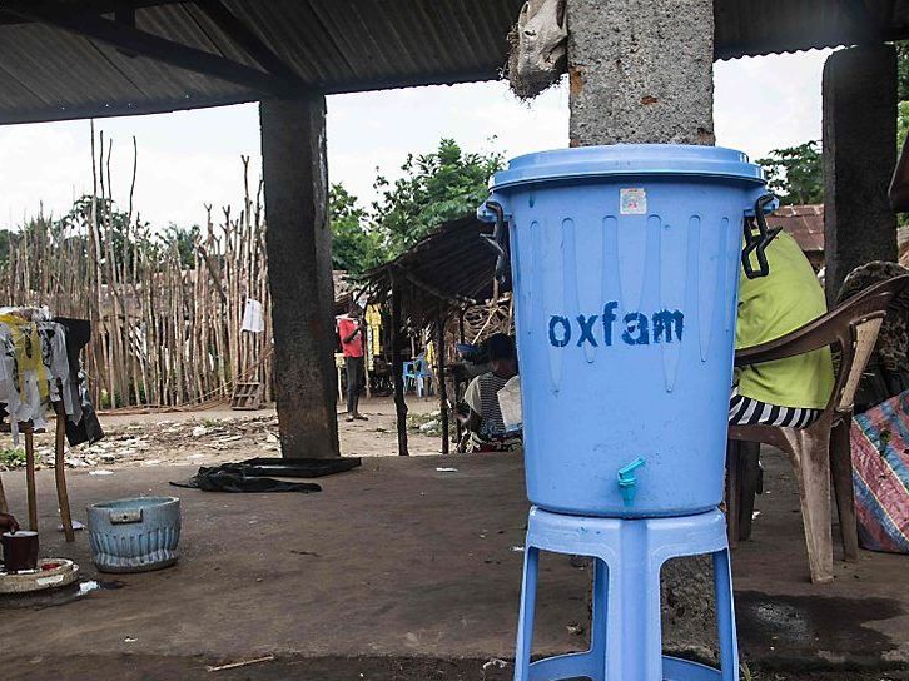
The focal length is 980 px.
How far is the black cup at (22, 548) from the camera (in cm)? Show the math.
Endpoints: (19, 529), (19, 571)
True size ≈ 16.2 cm
Size in the image = 571 - 529 = 42 px
Distance = focal length · true size / size in the image = 980 · 16.2 / 42 = 378.0 cm
